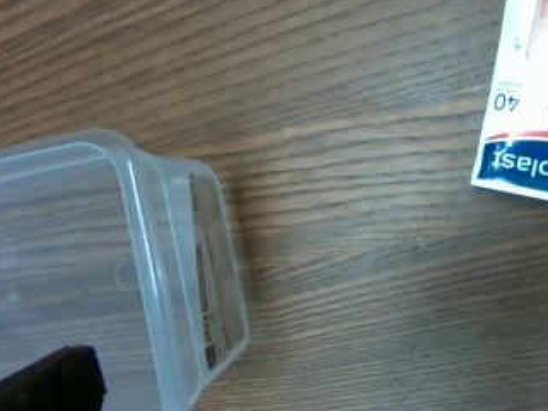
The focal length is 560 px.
depth of point (77, 319)
In centimetres, please. 35.7
Is point (304, 222) out past 17 cm from the camera? Yes.
So how far away from us is point (483, 318) in this picture in centimetres? 27.6
Which one is farther, camera-wise: point (72, 16) or point (511, 302)? point (72, 16)
80 cm — is point (2, 5) closer than that to the camera? Yes.
i need the depth for point (125, 14)
In centimetres, please. 33.6
